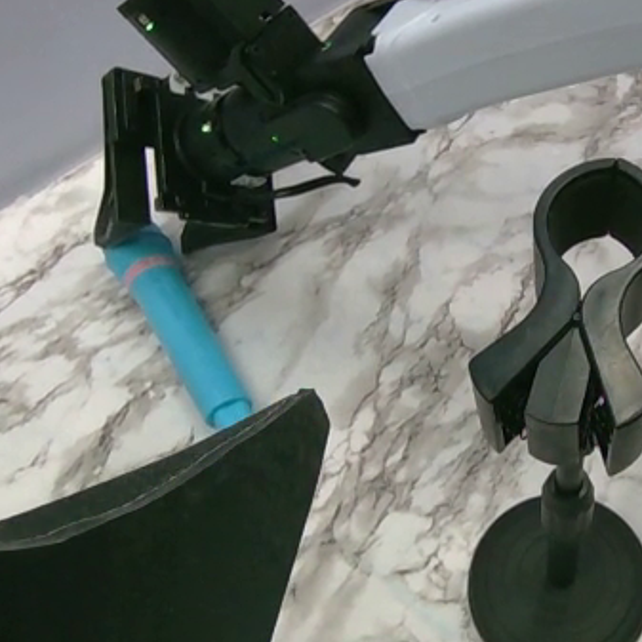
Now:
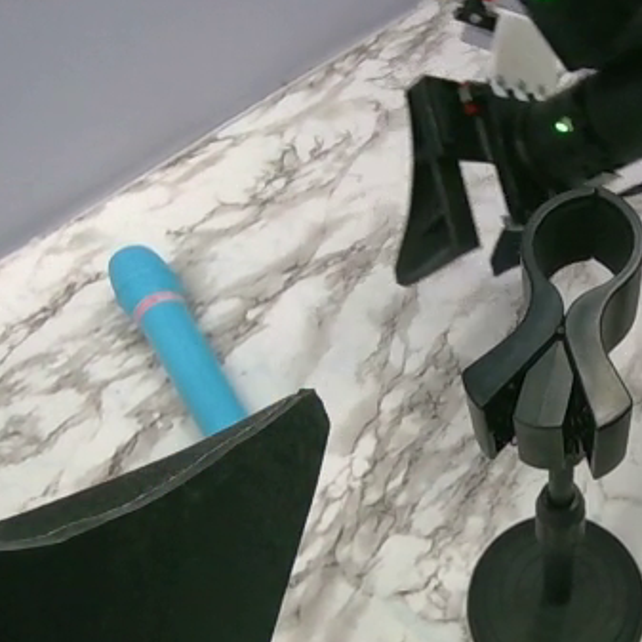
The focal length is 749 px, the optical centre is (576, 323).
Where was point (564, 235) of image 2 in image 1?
[580, 210]
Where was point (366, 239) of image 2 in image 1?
[366, 203]
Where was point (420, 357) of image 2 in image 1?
[420, 327]
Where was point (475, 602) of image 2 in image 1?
[476, 584]
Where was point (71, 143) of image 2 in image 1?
[57, 98]
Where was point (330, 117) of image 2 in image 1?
hidden
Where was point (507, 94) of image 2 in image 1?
hidden
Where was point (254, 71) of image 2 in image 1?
hidden
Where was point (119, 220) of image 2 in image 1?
hidden
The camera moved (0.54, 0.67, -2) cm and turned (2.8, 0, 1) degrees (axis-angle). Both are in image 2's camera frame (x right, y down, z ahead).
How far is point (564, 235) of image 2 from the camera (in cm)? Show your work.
In image 1: (580, 210)
Lens distortion: small
Corrected for the turn = (580, 210) rotated by (-2.8, 0, -1) degrees = (578, 247)
Disparity in x = 578 - 564 = 14 px
Pixels from centre = 578 - 576 = 2 px
Depth = (focal length · move right - pixels from centre · move ahead) / disparity = (749 · 0.54 - 2 · (-2)) / 14 = (404.46 - (-4)) / 14 = 408.46 / 14 = 29.2 cm
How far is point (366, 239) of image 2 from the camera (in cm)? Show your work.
In image 1: (366, 203)
Lens distortion: small
Corrected for the turn = (366, 203) rotated by (-2.8, 0, -1) degrees = (366, 244)
Disparity in y = 244 - 239 = 5 px, too small to triangulate
Depth ≈ 65.4 cm
